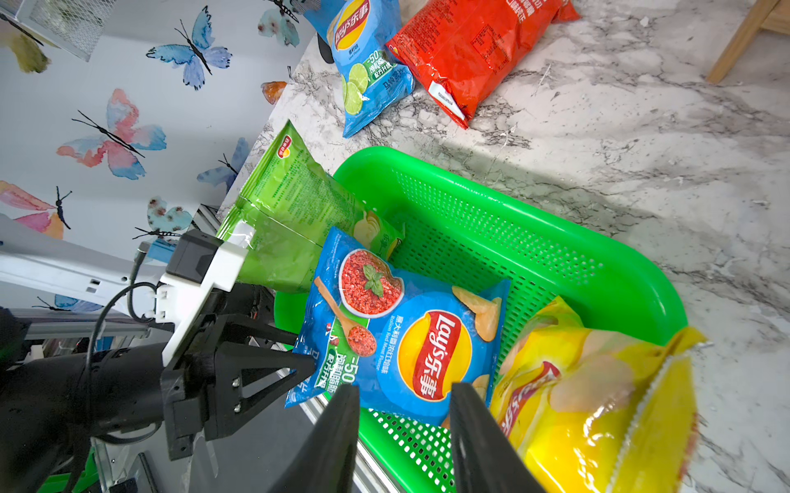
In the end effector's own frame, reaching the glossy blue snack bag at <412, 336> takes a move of 0.5 in to the right, 3.5 in down and 4.9 in forward.
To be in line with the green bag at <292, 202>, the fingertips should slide 4.2 in to the left.
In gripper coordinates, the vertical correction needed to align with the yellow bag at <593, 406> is 1.3 in down.
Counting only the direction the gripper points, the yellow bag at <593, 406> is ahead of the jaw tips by 0.8 in.
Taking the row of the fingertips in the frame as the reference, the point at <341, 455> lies below it.
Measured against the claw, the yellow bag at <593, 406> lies right.
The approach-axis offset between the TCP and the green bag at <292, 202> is 7.9 in.
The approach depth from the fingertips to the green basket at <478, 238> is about 10.2 in.
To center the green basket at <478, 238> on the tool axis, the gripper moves 4.0 in to the right and 2.5 in down.
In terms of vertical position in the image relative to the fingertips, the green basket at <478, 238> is further up.
